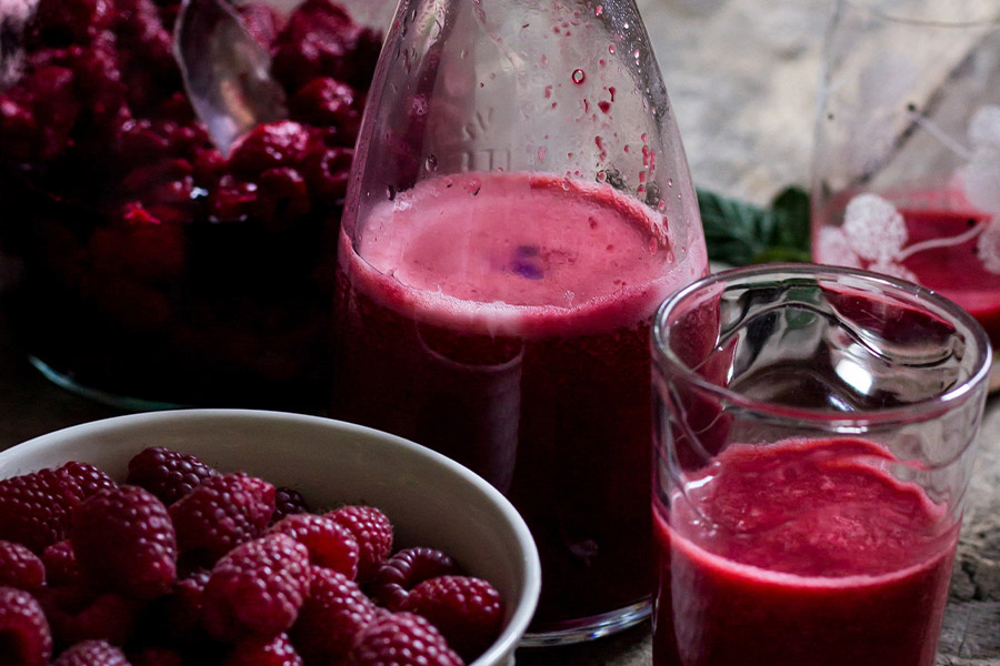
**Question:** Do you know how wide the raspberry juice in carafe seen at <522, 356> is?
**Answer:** Approx. 9.2 centimetres.

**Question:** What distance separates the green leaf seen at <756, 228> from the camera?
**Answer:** Approx. 65.2 centimetres.

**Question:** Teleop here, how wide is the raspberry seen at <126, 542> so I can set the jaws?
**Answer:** Approx. 2.1 centimetres.

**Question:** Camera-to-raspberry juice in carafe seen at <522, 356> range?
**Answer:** Approx. 45.0 centimetres.

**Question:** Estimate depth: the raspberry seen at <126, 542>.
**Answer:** Approx. 39.3 centimetres.

